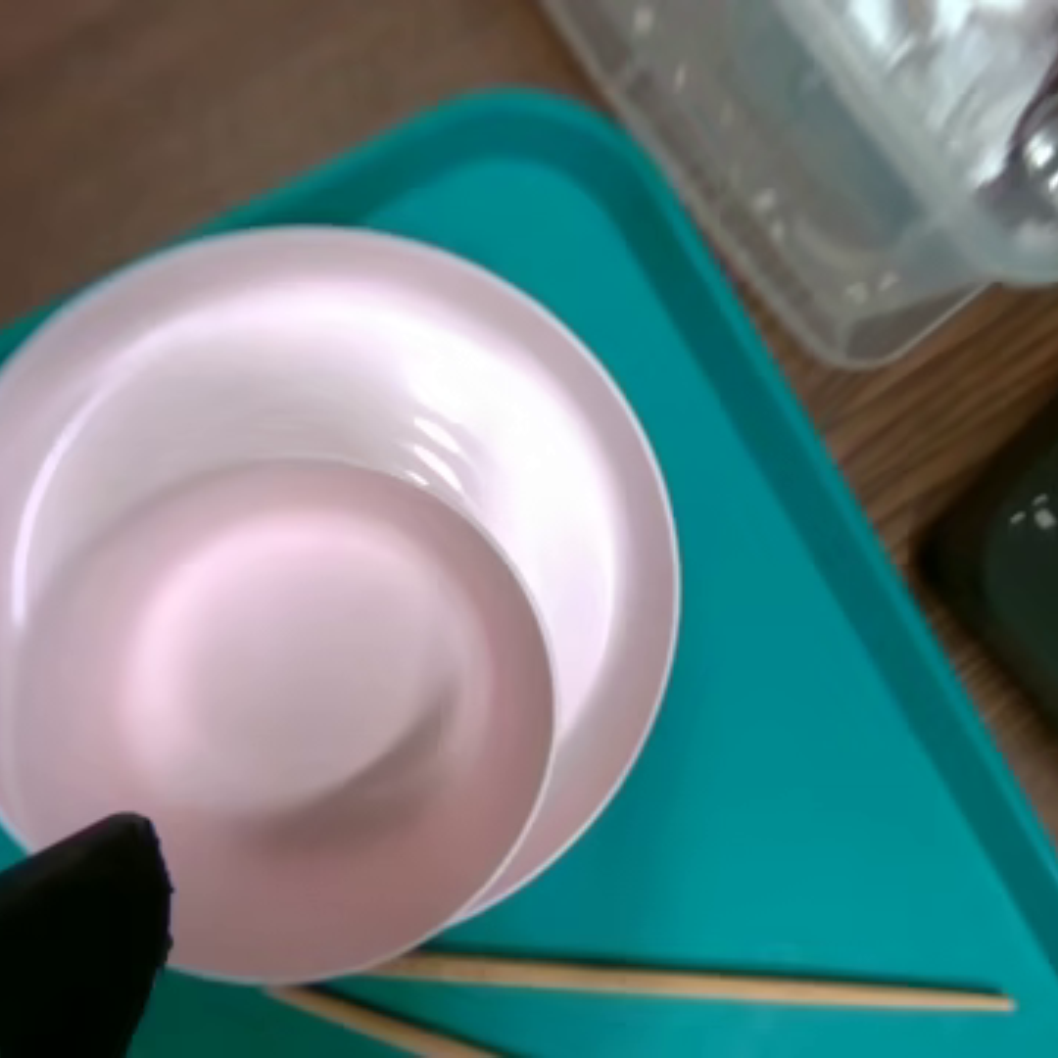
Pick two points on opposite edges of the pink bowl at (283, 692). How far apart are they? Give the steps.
Actual size ≈ 13.5 cm
Edge pixels: (86, 552), (492, 878)
Size in pixels = √((492 − 86)² + (878 − 552)²) = 521 px
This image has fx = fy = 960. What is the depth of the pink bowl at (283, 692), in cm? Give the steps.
Depth = focal length × actual size ÷ size in pixels = 960 × 13.5 ÷ 521 = 24.9 cm
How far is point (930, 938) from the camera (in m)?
0.304
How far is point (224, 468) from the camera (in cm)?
25.6
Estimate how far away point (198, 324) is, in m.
0.247
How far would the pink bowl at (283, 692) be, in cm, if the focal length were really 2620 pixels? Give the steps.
Depth = focal length × actual size ÷ size in pixels = 2620 × 13.5 ÷ 521 = 67.9 cm
